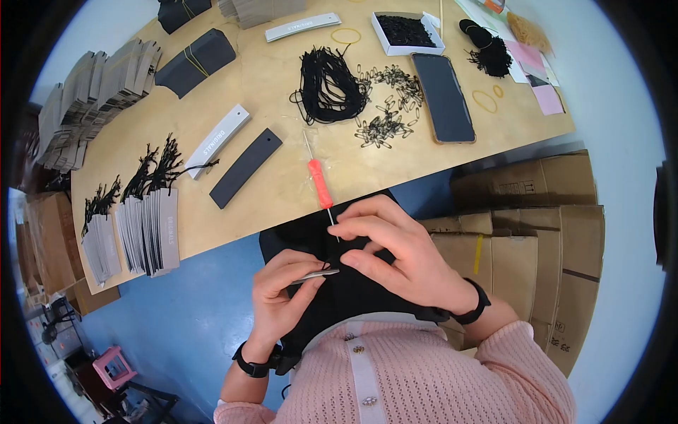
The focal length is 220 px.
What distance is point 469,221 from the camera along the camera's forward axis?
2.350 feet

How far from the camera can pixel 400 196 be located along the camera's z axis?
3.490ft

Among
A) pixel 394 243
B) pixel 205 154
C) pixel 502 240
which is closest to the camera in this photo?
pixel 394 243

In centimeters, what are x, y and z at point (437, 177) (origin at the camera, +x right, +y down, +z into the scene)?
(49.1, -20.2, 101.3)

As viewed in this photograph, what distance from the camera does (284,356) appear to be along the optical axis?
270 millimetres

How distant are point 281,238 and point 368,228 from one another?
11.74 inches

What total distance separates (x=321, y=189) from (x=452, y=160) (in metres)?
0.194

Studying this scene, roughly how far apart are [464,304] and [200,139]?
43.3 cm

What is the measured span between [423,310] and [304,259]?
0.573 ft

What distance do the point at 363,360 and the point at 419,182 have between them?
945 millimetres

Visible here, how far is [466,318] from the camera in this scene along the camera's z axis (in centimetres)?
23.2

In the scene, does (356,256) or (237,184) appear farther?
(237,184)

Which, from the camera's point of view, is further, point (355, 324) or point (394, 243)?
point (355, 324)

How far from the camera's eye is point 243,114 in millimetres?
263

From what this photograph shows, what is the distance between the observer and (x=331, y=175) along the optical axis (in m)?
0.279

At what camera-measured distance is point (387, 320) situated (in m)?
0.332

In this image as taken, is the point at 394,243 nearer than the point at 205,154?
Yes

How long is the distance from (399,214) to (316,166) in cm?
12.9

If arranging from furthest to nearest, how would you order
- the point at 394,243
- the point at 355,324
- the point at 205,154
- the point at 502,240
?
the point at 502,240, the point at 355,324, the point at 205,154, the point at 394,243

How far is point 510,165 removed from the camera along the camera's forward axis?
653 mm

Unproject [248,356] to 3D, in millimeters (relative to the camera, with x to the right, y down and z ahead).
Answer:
(-130, 196, 240)

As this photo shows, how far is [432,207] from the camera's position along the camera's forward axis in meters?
1.067

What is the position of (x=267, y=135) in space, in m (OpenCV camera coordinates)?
(-0.099, -0.111, 0.270)
